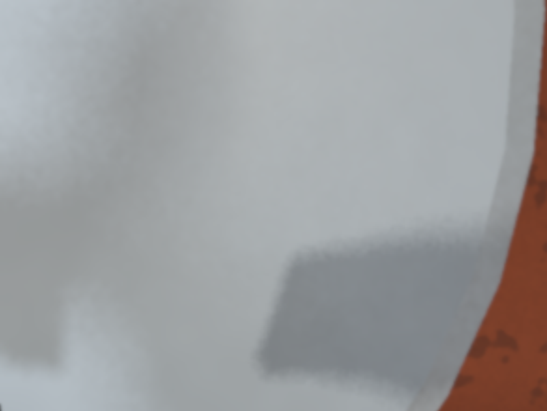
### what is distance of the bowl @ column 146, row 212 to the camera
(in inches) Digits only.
5.3

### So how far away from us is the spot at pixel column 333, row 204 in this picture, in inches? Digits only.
4.7

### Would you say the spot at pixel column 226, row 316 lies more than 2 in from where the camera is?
yes

